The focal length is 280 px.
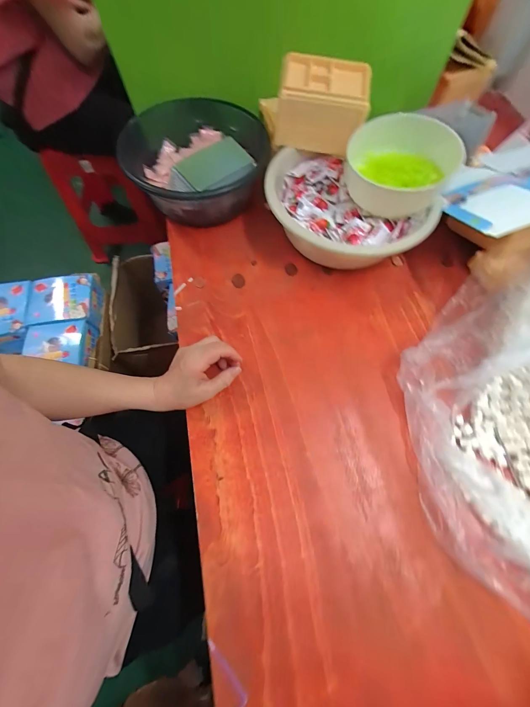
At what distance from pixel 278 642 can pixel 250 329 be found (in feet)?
1.331

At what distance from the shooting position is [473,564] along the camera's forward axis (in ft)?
1.123

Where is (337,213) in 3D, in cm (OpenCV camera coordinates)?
(12.6, -24.2, 49.3)

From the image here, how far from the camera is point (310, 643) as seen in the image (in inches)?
13.02

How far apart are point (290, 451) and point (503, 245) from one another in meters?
0.493

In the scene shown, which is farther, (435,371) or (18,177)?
(18,177)

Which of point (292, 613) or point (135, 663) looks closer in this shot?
point (292, 613)

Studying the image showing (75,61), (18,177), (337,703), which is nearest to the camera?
(337,703)

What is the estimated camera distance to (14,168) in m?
1.019

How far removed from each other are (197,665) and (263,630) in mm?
764

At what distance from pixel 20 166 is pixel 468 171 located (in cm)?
138.0

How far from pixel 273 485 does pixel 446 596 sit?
9.65 inches

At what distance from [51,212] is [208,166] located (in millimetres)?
1030

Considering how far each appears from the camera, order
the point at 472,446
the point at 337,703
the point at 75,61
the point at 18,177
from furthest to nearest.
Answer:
the point at 18,177, the point at 75,61, the point at 472,446, the point at 337,703

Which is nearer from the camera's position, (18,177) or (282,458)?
(282,458)

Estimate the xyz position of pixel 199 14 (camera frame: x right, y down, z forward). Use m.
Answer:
(-0.081, -0.419, 0.351)

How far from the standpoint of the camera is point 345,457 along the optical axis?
40.2 centimetres

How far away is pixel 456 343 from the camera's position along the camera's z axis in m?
0.389

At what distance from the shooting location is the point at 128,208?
1559 mm

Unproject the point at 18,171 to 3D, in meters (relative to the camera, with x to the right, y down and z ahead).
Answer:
(-0.890, -0.658, 1.028)

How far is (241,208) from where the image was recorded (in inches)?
22.38

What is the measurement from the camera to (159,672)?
2.644ft

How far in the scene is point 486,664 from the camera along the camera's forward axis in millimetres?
329
